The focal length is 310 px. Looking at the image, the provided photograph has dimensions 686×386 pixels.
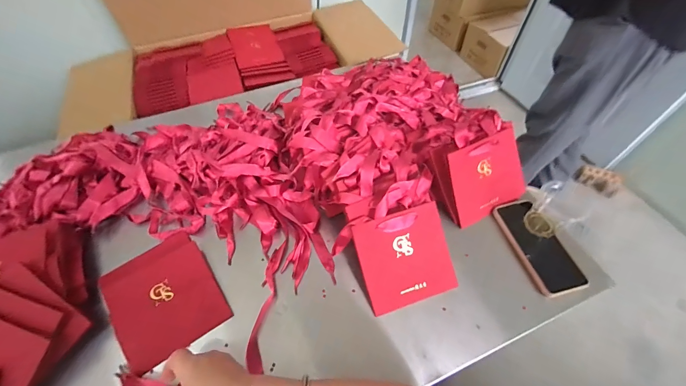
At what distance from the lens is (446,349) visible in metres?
0.432

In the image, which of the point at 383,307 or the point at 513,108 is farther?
the point at 513,108

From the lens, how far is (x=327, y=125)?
0.532 meters

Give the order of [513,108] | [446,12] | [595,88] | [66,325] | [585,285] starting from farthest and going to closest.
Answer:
1. [446,12]
2. [513,108]
3. [595,88]
4. [585,285]
5. [66,325]

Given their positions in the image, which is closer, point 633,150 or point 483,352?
point 483,352

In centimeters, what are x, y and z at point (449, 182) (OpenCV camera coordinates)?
(18.0, -1.8, 51.6)

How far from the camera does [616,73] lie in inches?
33.46

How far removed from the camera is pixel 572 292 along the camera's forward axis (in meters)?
0.459

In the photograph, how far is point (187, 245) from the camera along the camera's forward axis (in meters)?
0.506

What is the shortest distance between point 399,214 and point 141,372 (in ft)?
1.355

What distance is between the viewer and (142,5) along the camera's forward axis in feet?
2.897

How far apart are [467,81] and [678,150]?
4.313 feet

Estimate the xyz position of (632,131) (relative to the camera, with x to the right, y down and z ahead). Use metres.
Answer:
(1.342, -0.287, 1.419)

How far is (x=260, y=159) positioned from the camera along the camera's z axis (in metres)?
0.572

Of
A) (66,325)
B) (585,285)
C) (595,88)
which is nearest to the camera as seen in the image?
(66,325)

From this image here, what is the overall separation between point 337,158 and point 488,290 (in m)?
0.321

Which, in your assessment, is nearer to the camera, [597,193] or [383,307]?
[383,307]

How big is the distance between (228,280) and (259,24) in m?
0.896

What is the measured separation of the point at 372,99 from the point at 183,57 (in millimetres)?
666

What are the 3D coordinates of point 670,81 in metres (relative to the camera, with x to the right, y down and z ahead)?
(1.337, -0.457, 1.250)

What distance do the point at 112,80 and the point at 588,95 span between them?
4.777 ft

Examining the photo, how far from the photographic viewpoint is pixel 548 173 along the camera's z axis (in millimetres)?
1367

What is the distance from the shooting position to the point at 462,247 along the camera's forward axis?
0.525 meters
